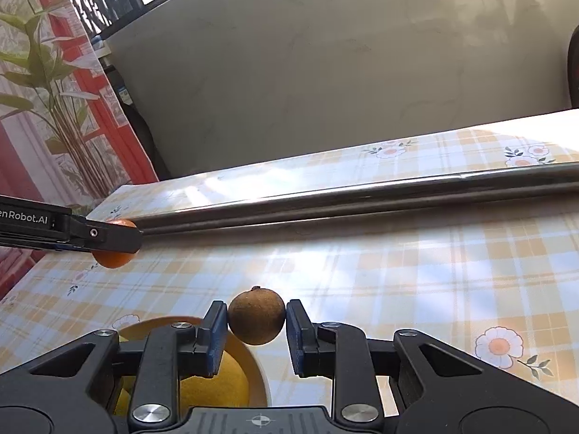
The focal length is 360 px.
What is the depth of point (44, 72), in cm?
95.1
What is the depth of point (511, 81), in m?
1.185
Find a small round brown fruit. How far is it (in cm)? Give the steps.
Position in the image: (256, 316)
Endpoints: (245, 291), (270, 341)
Apparent size = √((270 − 245)² + (341 − 291)²) = 56 px
True size ≈ 2.1 cm
Distance = focal length × true size ÷ apparent size = 360 × 2.1 ÷ 56 = 13.5 cm
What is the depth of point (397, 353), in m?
0.084
